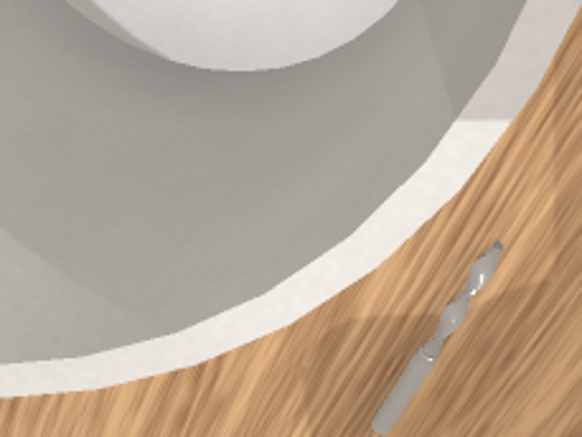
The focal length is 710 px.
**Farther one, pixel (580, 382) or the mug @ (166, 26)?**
pixel (580, 382)

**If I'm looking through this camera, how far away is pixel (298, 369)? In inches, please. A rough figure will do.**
7

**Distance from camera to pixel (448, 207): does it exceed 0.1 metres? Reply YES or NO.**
YES

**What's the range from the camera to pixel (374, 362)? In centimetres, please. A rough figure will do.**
17

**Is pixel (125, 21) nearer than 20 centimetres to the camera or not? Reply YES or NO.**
YES

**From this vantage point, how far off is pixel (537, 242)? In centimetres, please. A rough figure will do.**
15

